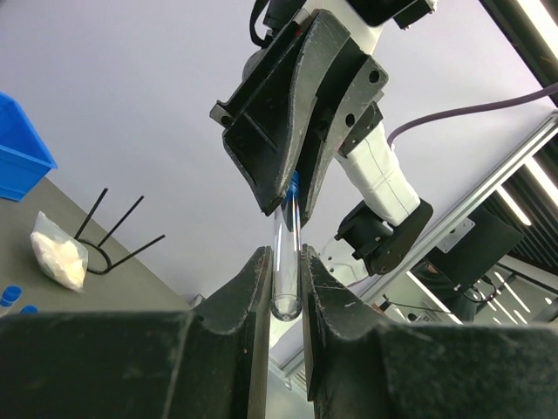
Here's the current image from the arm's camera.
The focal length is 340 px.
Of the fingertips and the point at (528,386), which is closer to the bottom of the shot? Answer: the point at (528,386)
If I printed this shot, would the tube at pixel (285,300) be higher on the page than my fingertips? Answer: no
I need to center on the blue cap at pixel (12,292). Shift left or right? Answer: left
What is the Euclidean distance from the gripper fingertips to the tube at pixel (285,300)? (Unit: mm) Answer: 31 millimeters
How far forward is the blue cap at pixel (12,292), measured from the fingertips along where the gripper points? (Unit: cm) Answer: 5.8 centimeters
